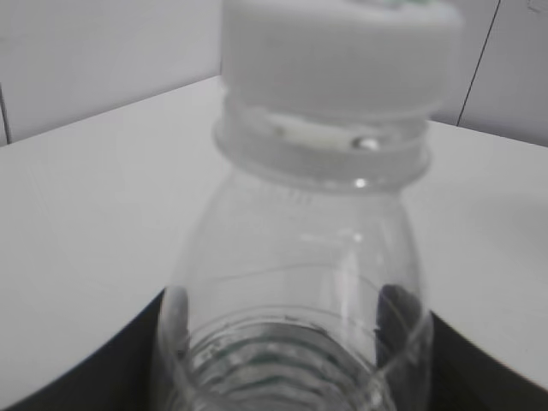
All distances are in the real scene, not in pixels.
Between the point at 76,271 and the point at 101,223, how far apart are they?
5.4 cm

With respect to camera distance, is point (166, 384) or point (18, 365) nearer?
point (166, 384)

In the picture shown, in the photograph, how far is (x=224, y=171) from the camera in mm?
415

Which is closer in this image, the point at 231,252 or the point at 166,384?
the point at 166,384

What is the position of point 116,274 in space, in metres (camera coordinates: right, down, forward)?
(-0.101, 0.053, 0.272)

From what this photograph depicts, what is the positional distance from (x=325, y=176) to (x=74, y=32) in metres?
0.306

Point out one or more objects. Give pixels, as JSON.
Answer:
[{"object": "cap", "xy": [338, 53]}]

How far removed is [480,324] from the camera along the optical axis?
0.281 m

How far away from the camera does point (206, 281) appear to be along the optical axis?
275mm

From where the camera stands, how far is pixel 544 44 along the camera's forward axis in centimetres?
53.9

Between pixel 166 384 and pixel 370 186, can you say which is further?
pixel 370 186

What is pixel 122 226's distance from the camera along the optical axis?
316 mm

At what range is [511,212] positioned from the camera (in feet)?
1.390

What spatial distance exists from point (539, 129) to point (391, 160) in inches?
10.49

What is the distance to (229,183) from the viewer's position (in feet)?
1.266

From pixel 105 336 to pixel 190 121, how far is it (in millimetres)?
327

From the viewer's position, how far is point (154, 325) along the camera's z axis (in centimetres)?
9.4

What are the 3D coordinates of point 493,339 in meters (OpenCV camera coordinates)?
(0.140, 0.094, 0.270)
